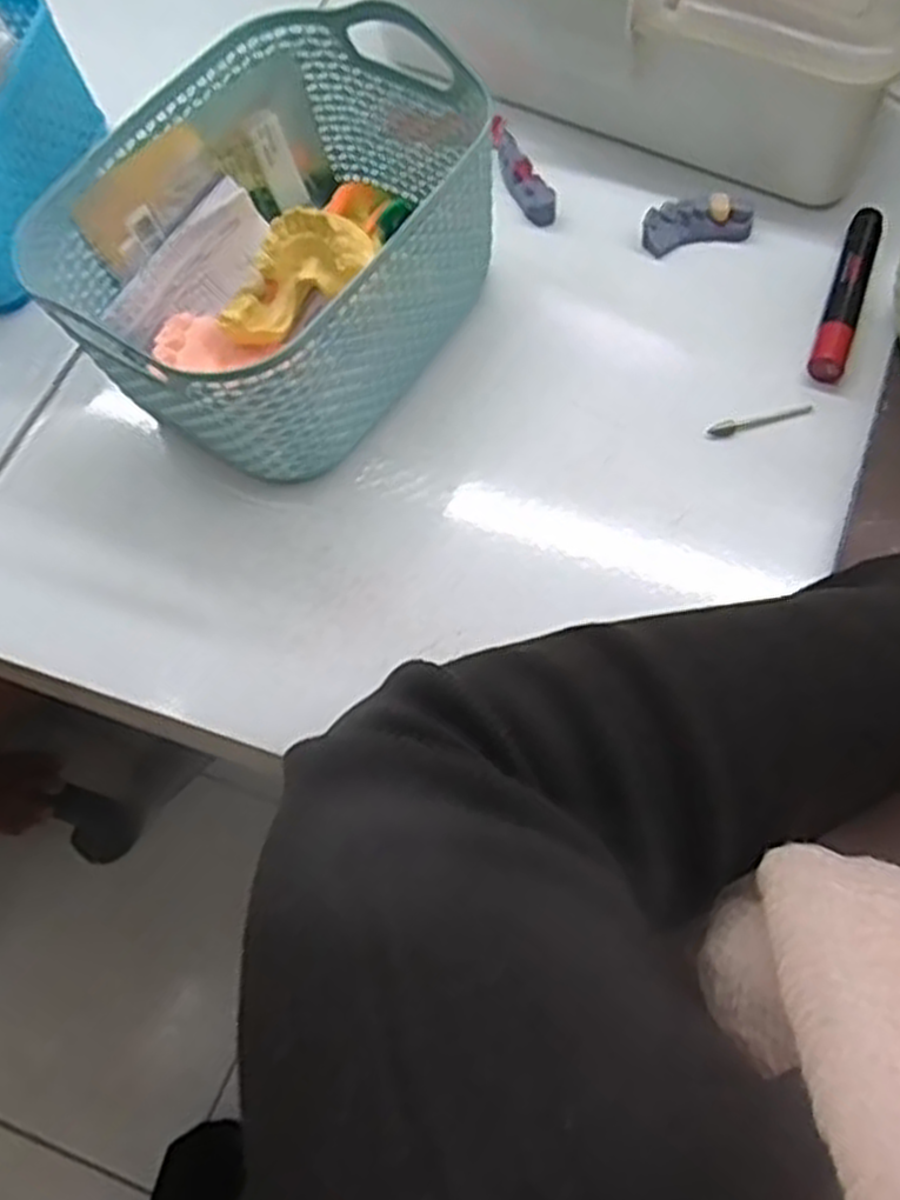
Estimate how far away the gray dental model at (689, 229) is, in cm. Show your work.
Edges: (641, 235), (753, 213)
Physical size across the line of sight ≈ 5.2 cm
Size in pixels = sqrt((753 - 641)^2 + (235 - 213)^2) = 114 px
Focal length ≈ 910 px
Distance from the camera = focal length * physical size / size in pixels = 910 * 5.2 / 114 = 41.5 cm
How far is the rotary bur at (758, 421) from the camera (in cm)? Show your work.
Edges: (704, 433), (812, 411)
Physical size across the line of sight ≈ 4.5 cm
Size in pixels = sqrt((812 - 704)^2 + (433 - 411)^2) = 110 px
Distance from the camera = focal length * physical size / size in pixels = 910 * 4.5 / 110 = 37.2 cm
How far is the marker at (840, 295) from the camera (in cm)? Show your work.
Edges: (872, 208), (821, 384)
Physical size across the line of sight ≈ 8.0 cm
Size in pixels = sqrt((872 - 821)^2 + (384 - 208)^2) = 183 px
Distance from the camera = focal length * physical size / size in pixels = 910 * 8.0 / 183 = 39.8 cm
